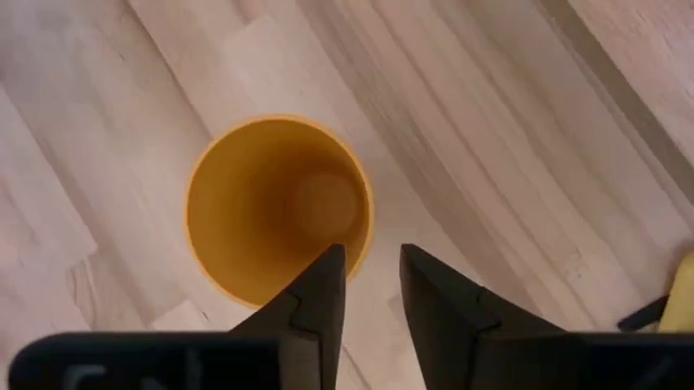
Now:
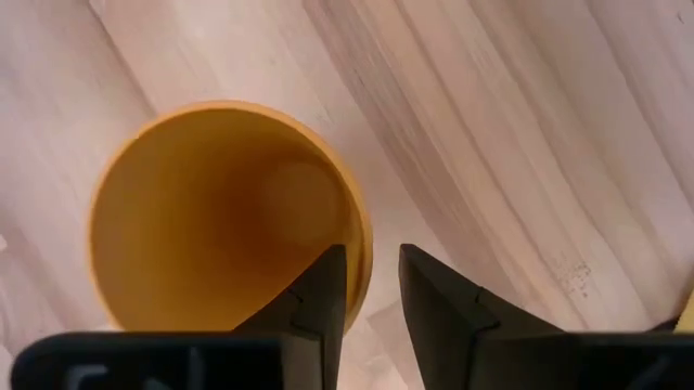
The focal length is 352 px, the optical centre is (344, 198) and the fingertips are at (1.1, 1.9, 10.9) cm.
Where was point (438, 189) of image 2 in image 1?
[443, 191]
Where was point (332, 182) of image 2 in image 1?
[352, 189]
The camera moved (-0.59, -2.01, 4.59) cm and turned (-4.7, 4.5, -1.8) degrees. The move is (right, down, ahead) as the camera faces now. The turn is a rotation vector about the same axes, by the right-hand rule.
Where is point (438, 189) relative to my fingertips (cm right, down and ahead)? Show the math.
Match in image 1: (443, 191)
Lens distortion: small
Without the rotation = (443, 191) rotated by (4.7, -4.5, 1.8) degrees = (415, 165)
Shift in y = 165 - 189 = -24 px
Pixels from centre = 165 - 198 = -33 px
Depth = (focal length * move down - pixels from centre * move ahead) / shift = (352 * (-2.01) - (-33) * 4.59) / (-24) = (-707.52 - (-151.47)) / (-24) = -556.05 / (-24) = 23.2 cm
Right of the camera = (x - centre x) * depth / focal length = (438 - 344) * 23.2 / 352 = 6.2 cm
Down from the camera = (y - centre y) * depth / focal length = (189 - 198) * 23.2 / 352 = -0.6 cm
Offset = (right, down, depth) - fingertips = (6.2, -0.6, 23.2) - (1.1, 1.9, 10.9) = (5.1, -2.5, 12.3) cm
If I closed now, would that point be between the fingertips? no
